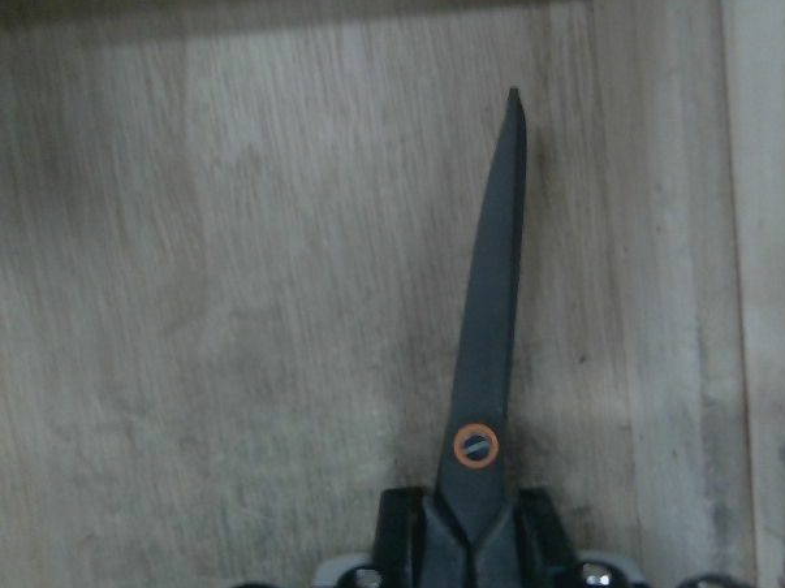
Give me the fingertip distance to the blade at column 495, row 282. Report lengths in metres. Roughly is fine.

about 0.07 m

